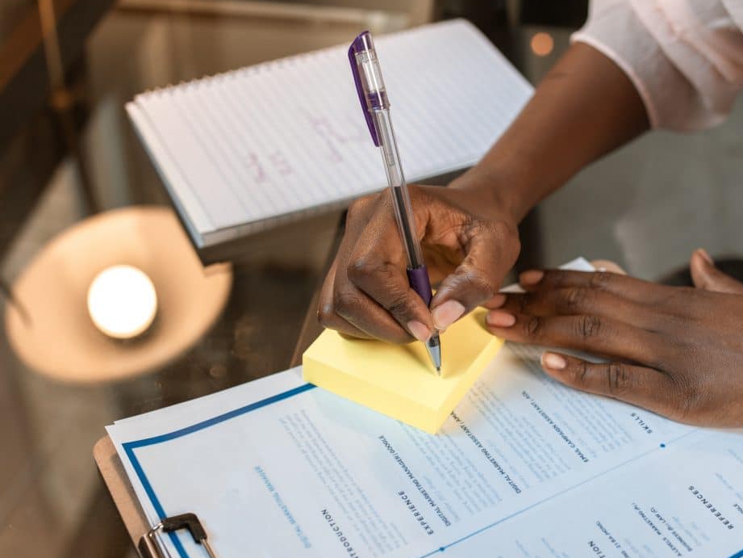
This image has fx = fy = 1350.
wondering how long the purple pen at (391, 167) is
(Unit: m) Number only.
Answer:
0.153
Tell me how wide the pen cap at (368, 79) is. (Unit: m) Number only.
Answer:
0.012
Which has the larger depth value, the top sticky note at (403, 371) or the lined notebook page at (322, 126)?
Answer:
lined notebook page
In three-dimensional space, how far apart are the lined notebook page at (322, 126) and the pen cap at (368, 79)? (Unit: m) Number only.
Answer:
0.219
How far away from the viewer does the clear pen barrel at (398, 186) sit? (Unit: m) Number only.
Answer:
0.612
